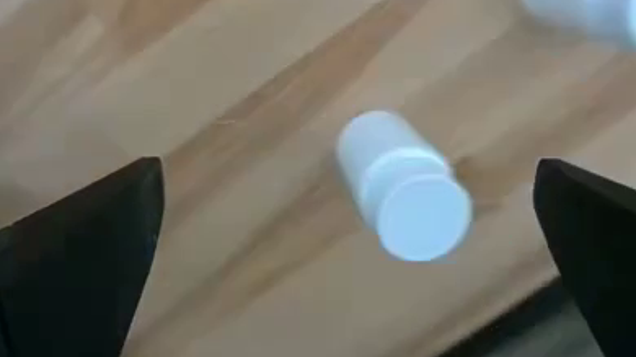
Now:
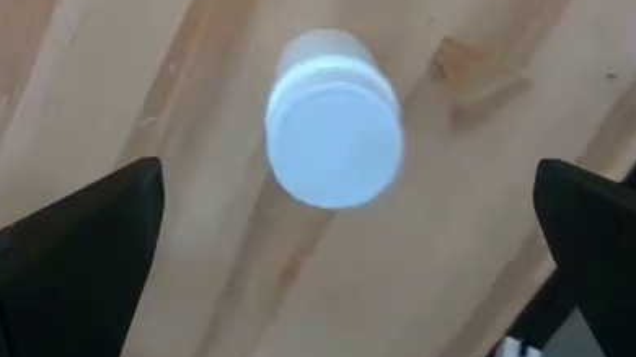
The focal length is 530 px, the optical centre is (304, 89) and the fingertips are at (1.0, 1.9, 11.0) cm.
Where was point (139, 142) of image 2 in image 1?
[213, 132]
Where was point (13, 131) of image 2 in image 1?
[112, 79]
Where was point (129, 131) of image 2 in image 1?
[208, 122]
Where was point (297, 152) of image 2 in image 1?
[400, 218]
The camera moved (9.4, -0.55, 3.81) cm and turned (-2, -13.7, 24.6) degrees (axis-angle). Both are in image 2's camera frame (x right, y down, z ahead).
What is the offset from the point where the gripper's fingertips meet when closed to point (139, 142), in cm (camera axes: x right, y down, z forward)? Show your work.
Same point in image 1: (213, 132)
Lens distortion: small
Corrected for the turn = (213, 132) rotated by (2, 13.7, -24.6) degrees = (359, 120)
Parallax in x = 359 − 139 = 220 px
Pixels from centre = 359 − 304 = 55 px
Depth = (focal length × move right − pixels from centre × move ahead) ÷ parallax = (530 × 9.4 − 55 × 3.81) ÷ 220 = (4982 − 209.55) ÷ 220 = 4772.45 ÷ 220 = 21.7 cm
Right of the camera = (x − centre x) × depth ÷ focal length = (139 − 304) × 21.7 ÷ 530 = -6.8 cm
Down from the camera = (y − centre y) × depth ÷ focal length = (142 − 89) × 21.7 ÷ 530 = 2.2 cm
From the fingertips = (right, down, depth) − fingertips = (-6.8, 2.2, 21.7) − (1.0, 1.9, 11.0) = (-7.8, 0.3, 10.7) cm
Would the fingertips close on that exact spot? no
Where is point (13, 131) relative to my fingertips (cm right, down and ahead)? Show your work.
Same point in image 1: (112, 79)
Lens distortion: small
Corrected for the turn = (112, 79) rotated by (2, 13.7, -24.6) degrees = (251, 112)
Parallax in x = 251 − 13 = 238 px
Pixels from centre = 251 − 304 = -53 px
Depth = (focal length × move right − pixels from centre × move ahead) ÷ parallax = (530 × 9.4 − (-53) × 3.81) ÷ 238 = (4982 − (-201.93)) ÷ 238 = 5183.93 ÷ 238 = 21.8 cm
Right of the camera = (x − centre x) × depth ÷ focal length = (13 − 304) × 21.8 ÷ 530 = -12.0 cm
Down from the camera = (y − centre y) × depth ÷ focal length = (131 − 89) × 21.8 ÷ 530 = 1.7 cm
From the fingertips = (right, down, depth) − fingertips = (-12.0, 1.7, 21.8) − (1.0, 1.9, 11.0) = (-13.0, -0.2, 10.8) cm
Would the fingertips close on that exact spot? no
